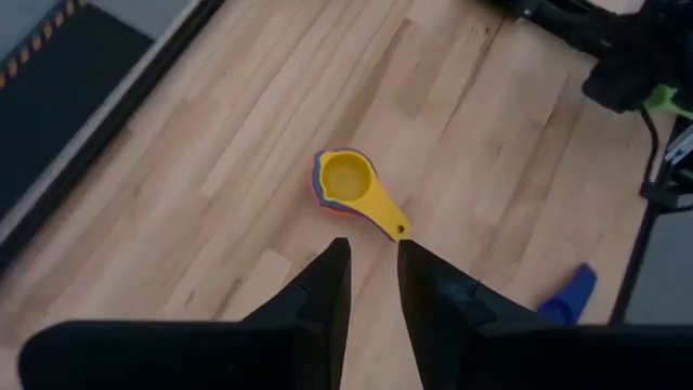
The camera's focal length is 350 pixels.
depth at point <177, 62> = 0.50 meters
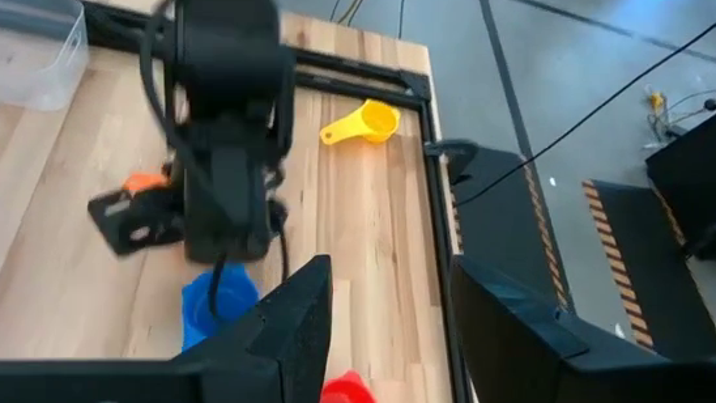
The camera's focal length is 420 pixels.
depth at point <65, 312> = 0.45 meters
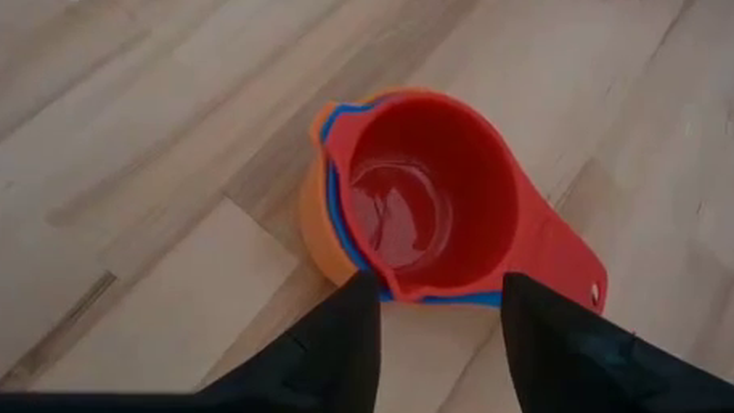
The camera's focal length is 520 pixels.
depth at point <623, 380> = 0.06 meters
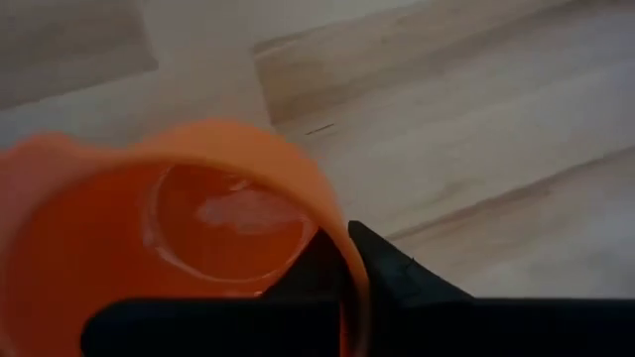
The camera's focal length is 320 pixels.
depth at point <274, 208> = 0.13 meters
